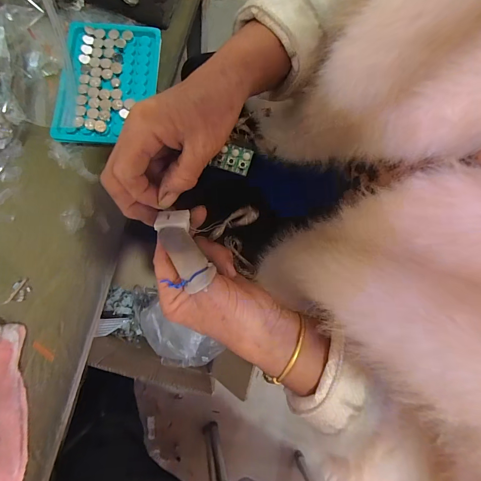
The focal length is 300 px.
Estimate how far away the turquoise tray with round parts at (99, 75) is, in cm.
31.1
